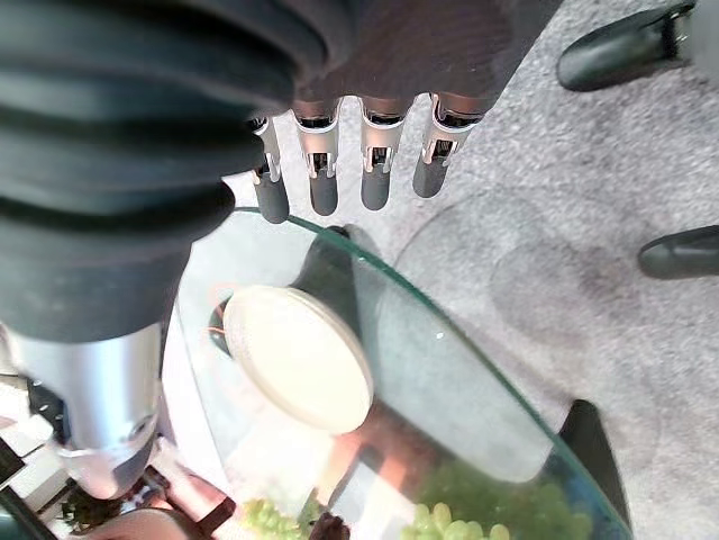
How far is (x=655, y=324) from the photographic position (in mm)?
580

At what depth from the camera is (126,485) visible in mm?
68

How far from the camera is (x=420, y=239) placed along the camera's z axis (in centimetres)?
71.9

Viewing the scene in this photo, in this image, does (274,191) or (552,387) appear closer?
(274,191)

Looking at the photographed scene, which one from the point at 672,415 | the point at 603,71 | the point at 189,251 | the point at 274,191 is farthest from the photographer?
the point at 672,415

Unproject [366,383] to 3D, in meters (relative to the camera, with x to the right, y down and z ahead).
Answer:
(0.022, 0.087, 0.331)

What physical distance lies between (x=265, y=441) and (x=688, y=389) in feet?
2.38

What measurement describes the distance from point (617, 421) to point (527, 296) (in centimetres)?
31.6

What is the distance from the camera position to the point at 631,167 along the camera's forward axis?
494 millimetres

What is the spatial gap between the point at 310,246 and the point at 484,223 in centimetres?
43.0

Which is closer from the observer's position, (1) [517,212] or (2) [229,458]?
(1) [517,212]

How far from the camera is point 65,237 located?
0.04 m

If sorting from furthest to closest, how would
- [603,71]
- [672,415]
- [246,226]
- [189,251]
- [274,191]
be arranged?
[672,415]
[603,71]
[246,226]
[274,191]
[189,251]

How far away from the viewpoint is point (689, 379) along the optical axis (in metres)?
0.60

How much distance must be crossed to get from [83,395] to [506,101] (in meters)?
0.62

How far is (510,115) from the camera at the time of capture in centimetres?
53.2

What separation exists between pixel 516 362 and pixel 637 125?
1.540 feet

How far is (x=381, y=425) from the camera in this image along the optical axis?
0.41 meters

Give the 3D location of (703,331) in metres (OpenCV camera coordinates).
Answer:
(0.560, 0.064, 0.550)

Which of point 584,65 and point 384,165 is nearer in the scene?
point 384,165

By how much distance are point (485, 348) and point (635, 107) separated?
48.8 centimetres

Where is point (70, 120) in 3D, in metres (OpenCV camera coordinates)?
(-0.028, -0.017, 0.036)

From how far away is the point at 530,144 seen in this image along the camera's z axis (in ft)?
1.76
